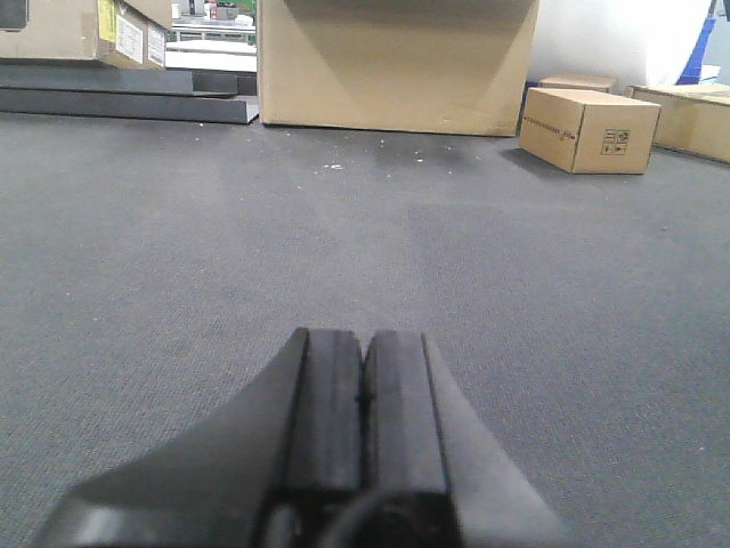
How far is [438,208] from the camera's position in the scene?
62.0cm

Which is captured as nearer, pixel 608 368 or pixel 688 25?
pixel 608 368

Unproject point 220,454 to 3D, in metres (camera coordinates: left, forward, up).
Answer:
(0.017, 0.073, -0.026)

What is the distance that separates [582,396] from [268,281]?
0.233m

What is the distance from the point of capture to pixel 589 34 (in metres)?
1.041

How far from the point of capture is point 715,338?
39.9 cm

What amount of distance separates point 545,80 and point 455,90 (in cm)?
18.0

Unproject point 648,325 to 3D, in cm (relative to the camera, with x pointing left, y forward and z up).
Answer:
(-21.4, 40.9, -5.6)

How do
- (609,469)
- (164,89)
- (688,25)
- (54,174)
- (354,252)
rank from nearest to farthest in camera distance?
(609,469), (354,252), (54,174), (164,89), (688,25)

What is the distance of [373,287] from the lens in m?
0.439

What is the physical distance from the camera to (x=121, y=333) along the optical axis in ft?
1.165

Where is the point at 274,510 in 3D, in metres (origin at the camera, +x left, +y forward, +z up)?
(0.009, 0.066, -0.031)

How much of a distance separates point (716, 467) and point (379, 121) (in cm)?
74.8

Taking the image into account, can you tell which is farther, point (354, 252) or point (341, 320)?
point (354, 252)

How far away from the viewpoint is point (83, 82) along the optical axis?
0.916 m

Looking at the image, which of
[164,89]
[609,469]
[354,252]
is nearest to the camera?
[609,469]

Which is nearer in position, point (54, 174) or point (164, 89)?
point (54, 174)

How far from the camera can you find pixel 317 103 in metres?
0.921

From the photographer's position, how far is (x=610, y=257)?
522 millimetres

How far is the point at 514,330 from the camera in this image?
393 mm

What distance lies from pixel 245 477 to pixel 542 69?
1.174 meters

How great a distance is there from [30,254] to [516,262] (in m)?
0.406

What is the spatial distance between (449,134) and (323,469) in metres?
0.936
